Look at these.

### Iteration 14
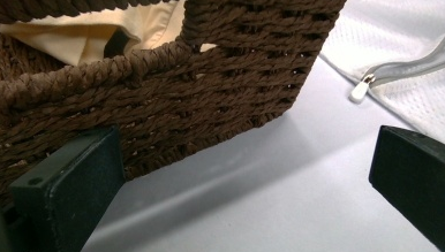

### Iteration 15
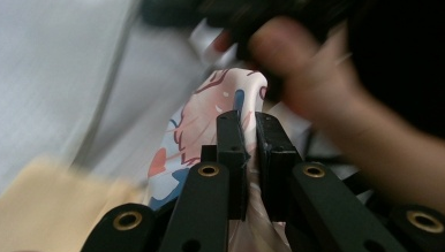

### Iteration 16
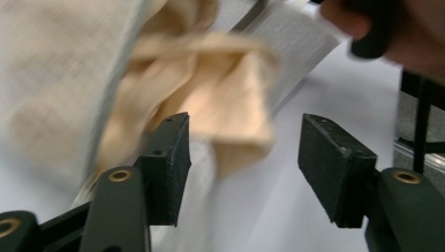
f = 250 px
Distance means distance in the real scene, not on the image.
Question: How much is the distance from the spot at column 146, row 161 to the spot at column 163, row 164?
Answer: 5 mm

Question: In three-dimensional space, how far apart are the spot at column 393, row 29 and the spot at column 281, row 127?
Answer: 101 mm

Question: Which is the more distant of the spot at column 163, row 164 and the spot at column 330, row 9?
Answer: the spot at column 330, row 9

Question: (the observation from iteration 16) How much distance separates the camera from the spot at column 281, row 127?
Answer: 204 mm

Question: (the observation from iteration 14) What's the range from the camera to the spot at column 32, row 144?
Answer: 89 mm

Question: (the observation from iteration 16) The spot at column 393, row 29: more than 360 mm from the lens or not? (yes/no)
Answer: no

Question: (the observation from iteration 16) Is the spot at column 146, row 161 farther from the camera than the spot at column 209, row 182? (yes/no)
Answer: no

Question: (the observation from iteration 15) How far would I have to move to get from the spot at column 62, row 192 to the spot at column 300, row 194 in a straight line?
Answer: 162 mm

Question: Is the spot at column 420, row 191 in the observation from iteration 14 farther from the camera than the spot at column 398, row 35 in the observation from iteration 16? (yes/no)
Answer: no

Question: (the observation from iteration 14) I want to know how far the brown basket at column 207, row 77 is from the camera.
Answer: 116 mm

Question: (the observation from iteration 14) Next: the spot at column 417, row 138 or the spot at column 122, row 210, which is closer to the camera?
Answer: the spot at column 417, row 138

